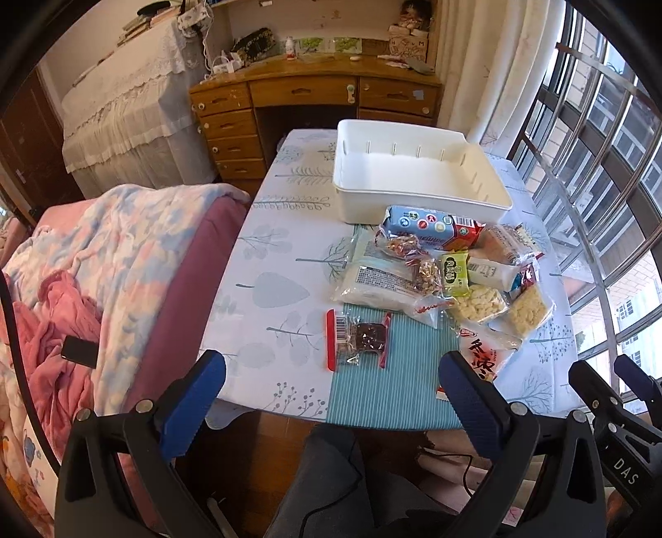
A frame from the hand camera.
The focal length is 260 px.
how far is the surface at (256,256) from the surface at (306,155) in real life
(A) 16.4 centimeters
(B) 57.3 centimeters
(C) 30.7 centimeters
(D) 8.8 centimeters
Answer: C
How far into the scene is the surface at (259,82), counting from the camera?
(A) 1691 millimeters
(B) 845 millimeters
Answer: B
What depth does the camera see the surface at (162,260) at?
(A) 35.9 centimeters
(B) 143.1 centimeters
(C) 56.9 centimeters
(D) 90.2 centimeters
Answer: C
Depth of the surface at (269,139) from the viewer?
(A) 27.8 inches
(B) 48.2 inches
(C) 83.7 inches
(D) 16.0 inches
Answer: B
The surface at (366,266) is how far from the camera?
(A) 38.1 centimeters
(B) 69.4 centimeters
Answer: A
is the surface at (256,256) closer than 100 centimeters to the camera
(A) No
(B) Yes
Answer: B
